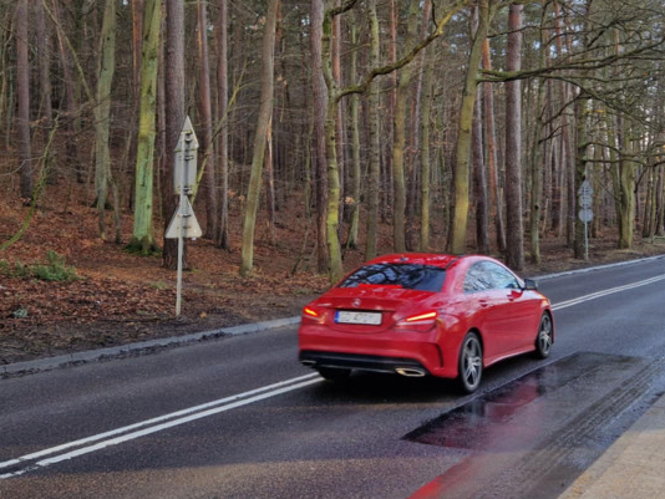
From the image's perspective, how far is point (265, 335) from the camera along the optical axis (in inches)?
478

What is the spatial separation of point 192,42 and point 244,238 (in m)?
18.2

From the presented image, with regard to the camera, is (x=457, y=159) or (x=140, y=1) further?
(x=140, y=1)

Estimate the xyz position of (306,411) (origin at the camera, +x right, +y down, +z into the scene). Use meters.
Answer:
(-0.23, 1.54, 7.25)

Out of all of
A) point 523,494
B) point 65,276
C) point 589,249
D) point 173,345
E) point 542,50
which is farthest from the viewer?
point 589,249

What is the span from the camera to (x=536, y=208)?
2836 cm

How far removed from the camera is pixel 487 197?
2703 cm

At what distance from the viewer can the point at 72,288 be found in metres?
14.0

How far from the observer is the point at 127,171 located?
37544 millimetres

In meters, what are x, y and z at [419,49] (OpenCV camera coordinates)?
(1.93, -4.46, 15.60)

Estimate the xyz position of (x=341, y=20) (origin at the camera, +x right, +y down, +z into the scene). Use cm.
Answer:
(36, -870, 2670)

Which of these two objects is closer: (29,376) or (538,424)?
(538,424)

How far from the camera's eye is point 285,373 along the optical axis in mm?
8940

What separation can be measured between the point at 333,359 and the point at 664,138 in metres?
30.8

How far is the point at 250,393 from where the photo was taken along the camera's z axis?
7.93 metres

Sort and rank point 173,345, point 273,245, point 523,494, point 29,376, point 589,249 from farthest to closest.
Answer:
point 589,249 → point 273,245 → point 173,345 → point 29,376 → point 523,494

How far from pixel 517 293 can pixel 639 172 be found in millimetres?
40709

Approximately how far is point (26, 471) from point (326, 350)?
3141 millimetres

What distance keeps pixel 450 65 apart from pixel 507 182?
814cm

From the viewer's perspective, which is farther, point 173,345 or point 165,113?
point 165,113

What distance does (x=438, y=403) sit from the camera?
763cm

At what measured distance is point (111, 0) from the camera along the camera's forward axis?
22561 mm

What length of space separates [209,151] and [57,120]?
5.21m
